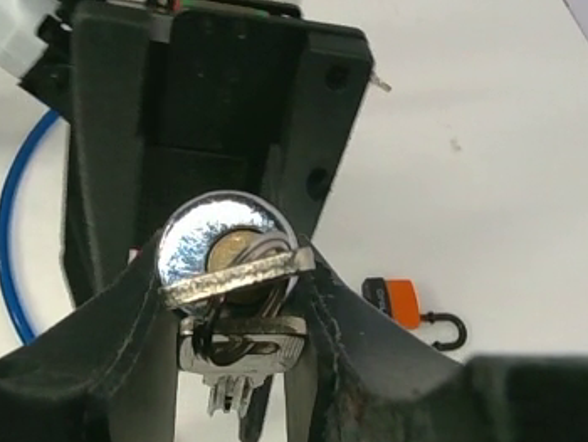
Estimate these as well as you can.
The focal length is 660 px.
What depth would a depth sensor at the camera report for pixel (252, 120)? Answer in a sentence.
I'd say 207 mm.
Determine the distance from pixel (204, 64) to pixel (10, 22). Answer in a sentence.
I'd say 149 mm.
How far would I have to move to get from pixel (513, 79) to pixel (133, 328) in a straight line? Tell me briefly.
approx 724 mm
